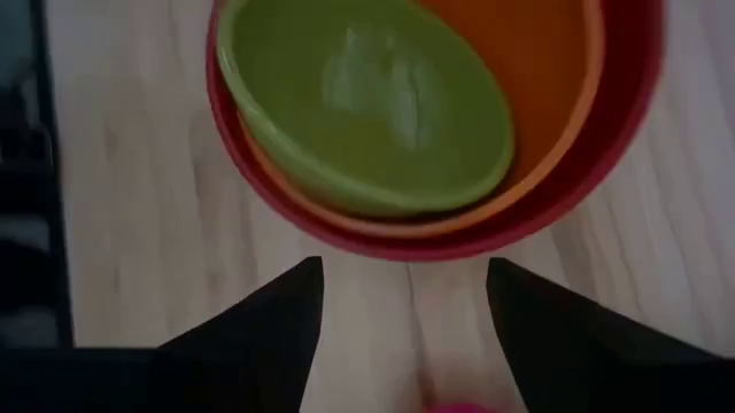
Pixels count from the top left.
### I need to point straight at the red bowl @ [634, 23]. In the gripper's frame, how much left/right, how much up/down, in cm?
right by 13.5; up by 8.0

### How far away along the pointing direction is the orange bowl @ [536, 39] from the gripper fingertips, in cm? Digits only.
16.1

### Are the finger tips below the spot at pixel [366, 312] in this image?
nope

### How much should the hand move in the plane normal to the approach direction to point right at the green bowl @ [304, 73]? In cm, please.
left by 5.2; up by 5.3

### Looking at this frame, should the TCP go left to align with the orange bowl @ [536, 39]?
nope

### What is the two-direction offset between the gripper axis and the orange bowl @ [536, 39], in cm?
right by 9.5; up by 7.4

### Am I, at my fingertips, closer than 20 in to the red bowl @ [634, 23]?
yep

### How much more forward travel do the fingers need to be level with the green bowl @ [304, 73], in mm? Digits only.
156

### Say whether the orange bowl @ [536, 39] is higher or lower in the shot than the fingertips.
higher

